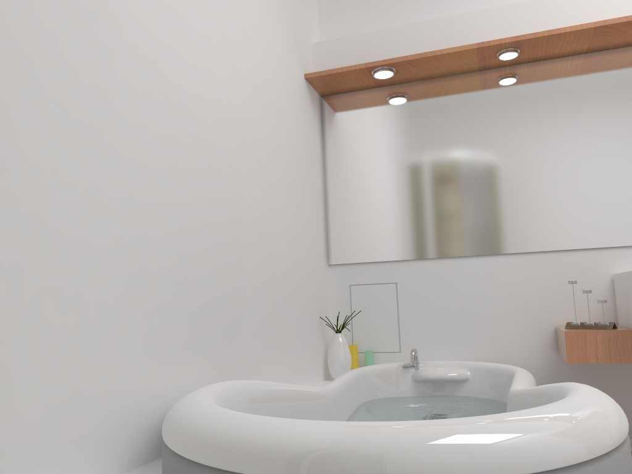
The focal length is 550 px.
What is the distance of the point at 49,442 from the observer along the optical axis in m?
1.02

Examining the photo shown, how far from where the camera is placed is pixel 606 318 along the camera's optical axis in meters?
2.36

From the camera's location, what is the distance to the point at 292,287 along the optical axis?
227cm

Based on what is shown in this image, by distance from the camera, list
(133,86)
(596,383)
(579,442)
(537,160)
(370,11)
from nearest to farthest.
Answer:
(579,442), (133,86), (596,383), (537,160), (370,11)

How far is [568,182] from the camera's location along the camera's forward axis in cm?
245

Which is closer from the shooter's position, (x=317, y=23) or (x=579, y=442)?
(x=579, y=442)

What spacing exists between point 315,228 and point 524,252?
96 cm

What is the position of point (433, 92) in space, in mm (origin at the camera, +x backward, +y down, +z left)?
(-2691, -709, -578)

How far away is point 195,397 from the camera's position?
1192mm

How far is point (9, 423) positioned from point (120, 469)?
0.33 meters

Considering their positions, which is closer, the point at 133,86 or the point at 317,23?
the point at 133,86

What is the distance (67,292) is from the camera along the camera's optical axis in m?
1.09

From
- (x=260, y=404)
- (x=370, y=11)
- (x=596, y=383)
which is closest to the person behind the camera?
(x=260, y=404)

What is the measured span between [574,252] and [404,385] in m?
0.95

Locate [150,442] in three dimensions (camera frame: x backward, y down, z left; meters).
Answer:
(-1.31, 0.49, 0.39)

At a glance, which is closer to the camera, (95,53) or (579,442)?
(579,442)

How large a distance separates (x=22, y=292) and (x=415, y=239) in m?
1.94

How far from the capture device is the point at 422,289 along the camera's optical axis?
2.62m

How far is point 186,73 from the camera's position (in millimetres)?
1590

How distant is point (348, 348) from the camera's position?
2556 mm

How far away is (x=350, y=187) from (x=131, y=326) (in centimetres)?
168

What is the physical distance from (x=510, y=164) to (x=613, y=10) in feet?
2.49

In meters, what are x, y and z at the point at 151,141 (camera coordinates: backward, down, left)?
(-1.40, -0.25, 0.42)
